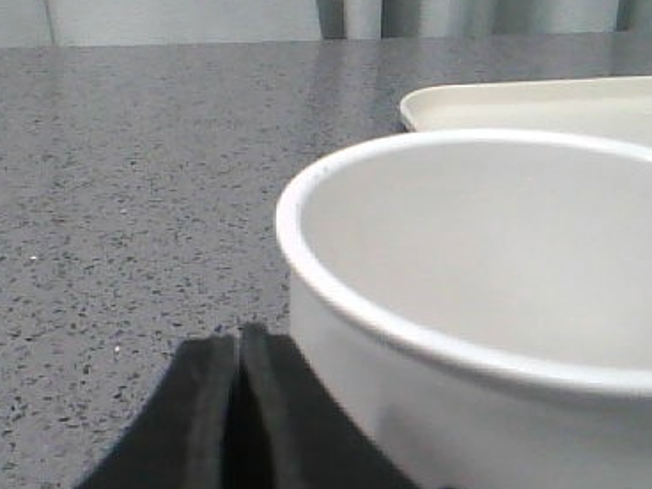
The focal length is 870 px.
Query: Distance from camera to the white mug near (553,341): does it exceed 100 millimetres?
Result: yes
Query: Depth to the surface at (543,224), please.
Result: 199 millimetres
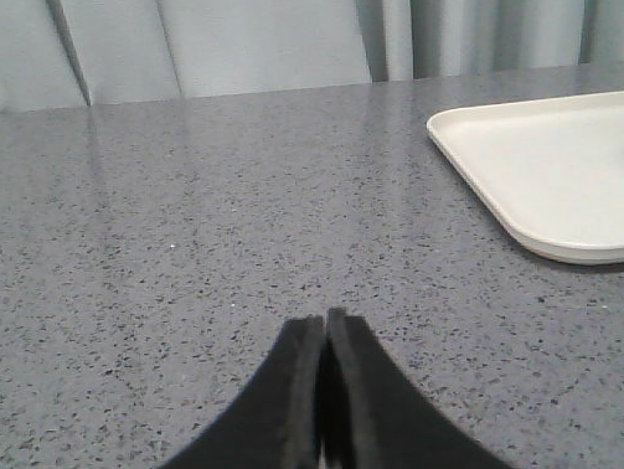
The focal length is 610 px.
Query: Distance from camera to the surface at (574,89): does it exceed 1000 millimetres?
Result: no
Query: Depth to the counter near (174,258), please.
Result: 310 millimetres
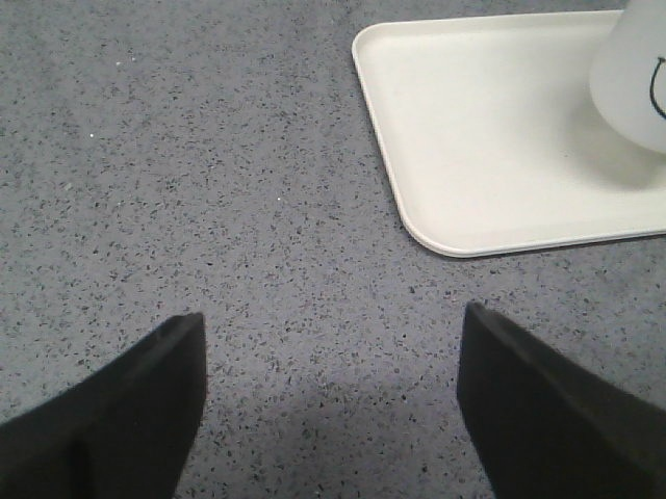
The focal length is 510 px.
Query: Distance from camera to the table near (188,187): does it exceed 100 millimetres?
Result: yes
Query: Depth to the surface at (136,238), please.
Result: 297 millimetres
